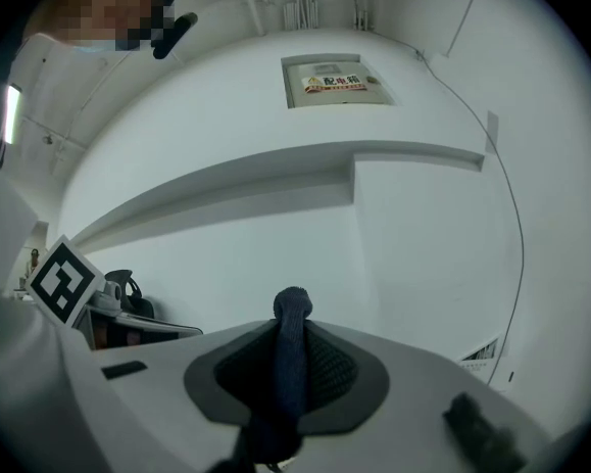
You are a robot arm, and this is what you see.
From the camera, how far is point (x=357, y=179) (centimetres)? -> 49 cm.
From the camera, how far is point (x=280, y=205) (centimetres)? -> 60 cm.
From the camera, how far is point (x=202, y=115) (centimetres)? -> 55 cm.
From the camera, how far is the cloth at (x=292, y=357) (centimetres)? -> 8 cm.
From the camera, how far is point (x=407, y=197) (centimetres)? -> 45 cm.
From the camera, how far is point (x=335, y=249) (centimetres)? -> 55 cm.
